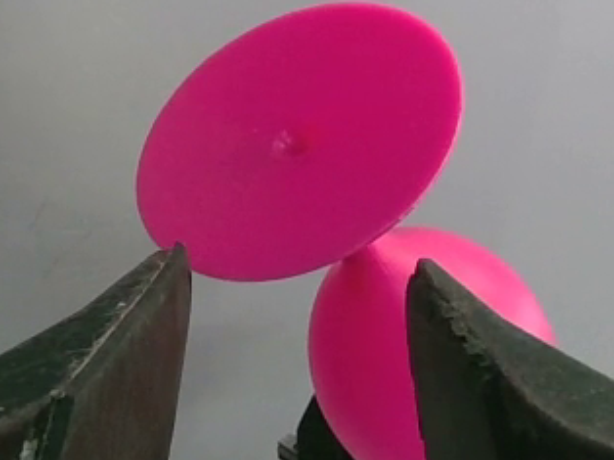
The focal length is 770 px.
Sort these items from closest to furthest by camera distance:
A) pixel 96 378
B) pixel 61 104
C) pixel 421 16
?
pixel 96 378 < pixel 421 16 < pixel 61 104

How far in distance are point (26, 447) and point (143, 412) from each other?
0.148ft

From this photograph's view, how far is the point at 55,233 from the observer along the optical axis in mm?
663

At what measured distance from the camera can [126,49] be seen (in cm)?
61.3

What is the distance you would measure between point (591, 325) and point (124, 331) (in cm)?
61.8

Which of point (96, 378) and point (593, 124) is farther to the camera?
point (593, 124)

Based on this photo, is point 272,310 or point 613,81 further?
point 272,310

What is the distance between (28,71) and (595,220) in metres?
0.483

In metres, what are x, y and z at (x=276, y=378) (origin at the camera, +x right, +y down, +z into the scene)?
(-0.027, 0.131, 0.692)

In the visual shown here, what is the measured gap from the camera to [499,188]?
0.625 meters

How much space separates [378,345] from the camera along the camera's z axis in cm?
23.9

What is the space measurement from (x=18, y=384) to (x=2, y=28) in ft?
1.971

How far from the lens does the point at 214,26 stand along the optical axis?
0.601 meters

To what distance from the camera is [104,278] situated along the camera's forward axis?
0.672 m

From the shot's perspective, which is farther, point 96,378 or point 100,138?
point 100,138

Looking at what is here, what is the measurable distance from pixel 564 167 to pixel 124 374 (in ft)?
1.866

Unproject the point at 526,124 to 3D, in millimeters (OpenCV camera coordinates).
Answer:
(175, -85, 607)

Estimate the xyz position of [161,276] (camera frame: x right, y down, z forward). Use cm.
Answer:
(-2.4, 0.8, 13.0)

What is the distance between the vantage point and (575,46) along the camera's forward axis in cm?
58.5

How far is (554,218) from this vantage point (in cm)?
63.0

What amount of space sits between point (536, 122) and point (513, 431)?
564mm

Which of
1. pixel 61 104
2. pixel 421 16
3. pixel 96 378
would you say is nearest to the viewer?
pixel 96 378

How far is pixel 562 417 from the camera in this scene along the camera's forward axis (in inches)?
2.84
